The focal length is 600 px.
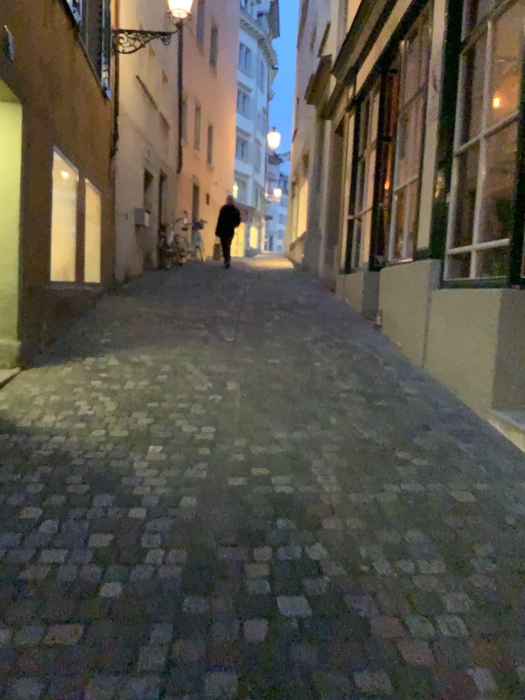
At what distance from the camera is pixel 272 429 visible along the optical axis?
3.38 metres

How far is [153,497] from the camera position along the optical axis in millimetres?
2510

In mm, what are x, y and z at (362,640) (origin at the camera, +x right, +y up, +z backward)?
(282, -823, -1714)

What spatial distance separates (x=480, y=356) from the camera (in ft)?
12.0

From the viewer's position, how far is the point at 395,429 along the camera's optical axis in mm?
3361

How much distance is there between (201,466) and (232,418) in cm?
72

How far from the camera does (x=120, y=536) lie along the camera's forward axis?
2202mm

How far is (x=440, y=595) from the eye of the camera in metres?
1.91

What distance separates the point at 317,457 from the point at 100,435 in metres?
1.15

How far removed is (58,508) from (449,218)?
3.54 metres

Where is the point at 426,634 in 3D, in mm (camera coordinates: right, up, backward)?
(473, -821, -1744)

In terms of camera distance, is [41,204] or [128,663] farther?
[41,204]

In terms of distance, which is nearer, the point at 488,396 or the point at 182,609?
the point at 182,609

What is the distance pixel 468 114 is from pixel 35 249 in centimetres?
349

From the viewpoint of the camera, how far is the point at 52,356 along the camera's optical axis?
4.88 meters

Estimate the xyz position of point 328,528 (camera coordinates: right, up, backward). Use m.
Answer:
(0.25, -0.68, -2.31)

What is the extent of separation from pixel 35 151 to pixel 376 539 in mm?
4008

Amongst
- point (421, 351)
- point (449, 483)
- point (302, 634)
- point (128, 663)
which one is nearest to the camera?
point (128, 663)

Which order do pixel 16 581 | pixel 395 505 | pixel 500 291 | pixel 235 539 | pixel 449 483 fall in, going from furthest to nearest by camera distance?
pixel 500 291 → pixel 449 483 → pixel 395 505 → pixel 235 539 → pixel 16 581

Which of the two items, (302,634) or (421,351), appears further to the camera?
(421,351)

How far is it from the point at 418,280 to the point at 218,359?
1751 millimetres

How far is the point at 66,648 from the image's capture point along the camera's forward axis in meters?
1.65

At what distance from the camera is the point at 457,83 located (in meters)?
4.43
